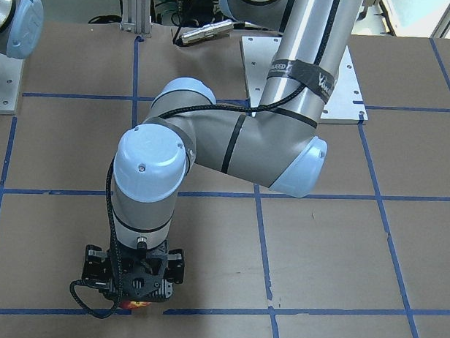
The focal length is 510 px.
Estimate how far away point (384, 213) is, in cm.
97.7
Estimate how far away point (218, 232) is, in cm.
94.1
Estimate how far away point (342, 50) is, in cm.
58.9
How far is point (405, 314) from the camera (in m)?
0.871
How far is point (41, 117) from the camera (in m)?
1.052
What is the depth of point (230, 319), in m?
0.859
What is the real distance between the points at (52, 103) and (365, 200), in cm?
66.9
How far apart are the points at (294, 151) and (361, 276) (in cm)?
40.7
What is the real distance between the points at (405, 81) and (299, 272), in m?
0.571
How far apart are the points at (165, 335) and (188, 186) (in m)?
0.301
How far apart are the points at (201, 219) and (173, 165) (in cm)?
42.5
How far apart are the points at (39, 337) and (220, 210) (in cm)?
39.7
